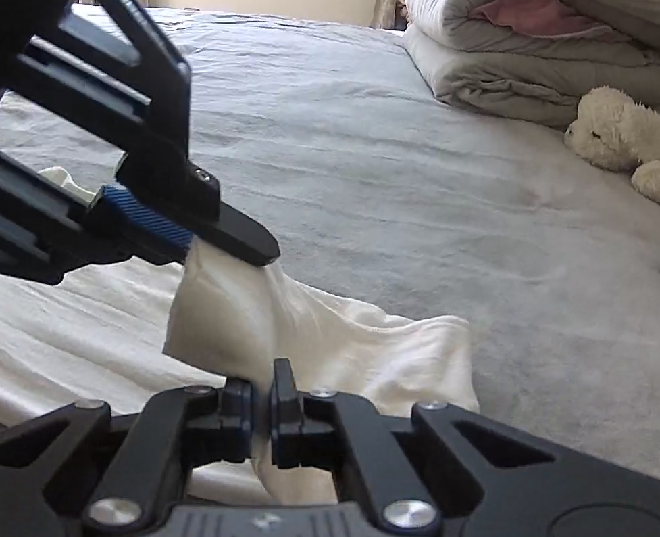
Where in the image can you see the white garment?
(325, 338)

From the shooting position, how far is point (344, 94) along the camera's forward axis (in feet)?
2.259

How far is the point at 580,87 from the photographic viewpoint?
0.704 metres

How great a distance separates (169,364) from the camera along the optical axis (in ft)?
0.723

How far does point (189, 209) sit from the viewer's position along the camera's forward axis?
148 millimetres

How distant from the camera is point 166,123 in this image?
13.0 centimetres

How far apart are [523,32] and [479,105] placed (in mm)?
141

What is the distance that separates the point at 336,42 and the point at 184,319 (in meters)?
1.132

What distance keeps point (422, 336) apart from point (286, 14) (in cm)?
253.4

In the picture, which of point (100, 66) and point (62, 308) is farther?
point (62, 308)

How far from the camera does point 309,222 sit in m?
0.371

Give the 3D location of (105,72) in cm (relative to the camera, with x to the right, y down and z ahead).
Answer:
(-5.9, -5.3, 11.7)

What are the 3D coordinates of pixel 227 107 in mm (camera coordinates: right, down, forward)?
(-120, -193, 573)

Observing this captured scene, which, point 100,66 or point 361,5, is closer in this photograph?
point 100,66

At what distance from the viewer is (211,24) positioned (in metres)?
1.192

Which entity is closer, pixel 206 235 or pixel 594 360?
pixel 206 235

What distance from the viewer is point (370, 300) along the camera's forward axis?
29.7cm

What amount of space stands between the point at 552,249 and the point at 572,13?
19.62 inches
